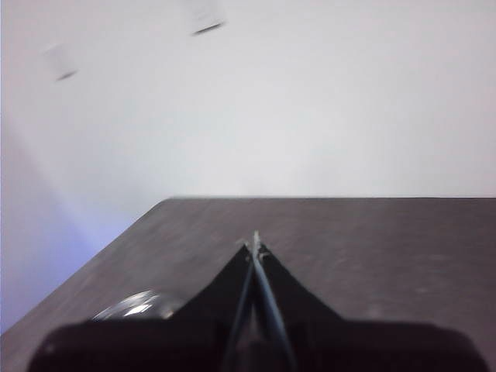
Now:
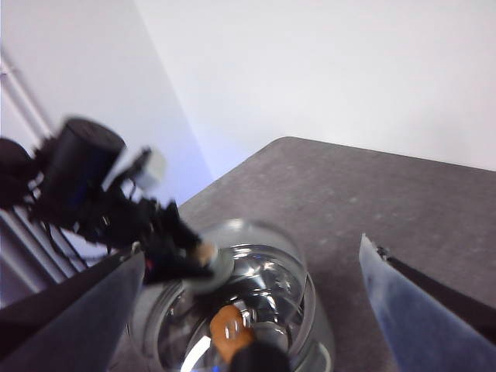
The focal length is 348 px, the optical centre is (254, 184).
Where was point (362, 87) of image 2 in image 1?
[229, 143]
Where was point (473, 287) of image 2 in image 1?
[344, 291]
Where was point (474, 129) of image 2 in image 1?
[321, 166]
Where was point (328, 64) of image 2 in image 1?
[197, 126]
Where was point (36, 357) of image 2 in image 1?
on the gripper
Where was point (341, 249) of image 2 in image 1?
hidden
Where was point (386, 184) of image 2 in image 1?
[264, 223]
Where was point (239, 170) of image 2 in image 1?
[124, 237]
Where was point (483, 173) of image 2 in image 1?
[336, 200]
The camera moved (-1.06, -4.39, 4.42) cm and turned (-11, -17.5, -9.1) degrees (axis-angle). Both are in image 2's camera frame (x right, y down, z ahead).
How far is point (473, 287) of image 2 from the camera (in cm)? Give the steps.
Match in image 1: (344, 291)
Lens distortion: small
With the camera's turn undone = (344, 291) rotated by (11, 17.5, 9.1) degrees = (448, 252)
Parallax in y = 252 - 287 = -35 px
Pixels from centre = 252 - 184 = 68 px
Depth = (focal length * move down - pixels from centre * move ahead) / parallax = (348 * (-4.39) - 68 * 4.42) / (-35) = (-1527.72 - 300.56) / (-35) = -1828.28 / (-35) = 52.2 cm
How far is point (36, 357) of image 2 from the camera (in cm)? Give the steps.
Match in image 1: it moves with the camera, so can't triangulate
Depth by eye: about 7.4 cm
